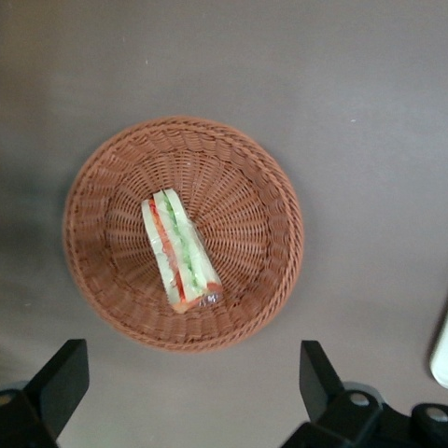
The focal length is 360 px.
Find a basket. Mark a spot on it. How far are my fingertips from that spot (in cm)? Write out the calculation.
Where the fingertips would meet: pixel (196, 344), depth ≈ 16.3 cm
Basket: pixel (236, 193), depth ≈ 46.3 cm
Forward = object depth - fingertip depth = 46.3 - 16.3 = 30.0 cm
Right of the fingertips ≈ 2.8 cm
Down from the fingertips ≈ -9.7 cm
Distance = √(forward² + right² + down²) = √(30.0² + 2.8² + (-9.7)²) = 31.7 cm
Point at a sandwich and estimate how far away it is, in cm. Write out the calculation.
Position in the image: (189, 275)
Opposite edges: (156, 257), (201, 241)
Apparent size = √((201 - 156)² + (257 - 241)²) = 48 px
True size ≈ 5.4 cm
Distance from the camera = focal length × true size / apparent size = 360 × 5.4 / 48 = 40.5 cm
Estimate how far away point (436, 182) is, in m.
0.456
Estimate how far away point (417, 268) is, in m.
0.481
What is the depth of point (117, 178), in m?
0.464
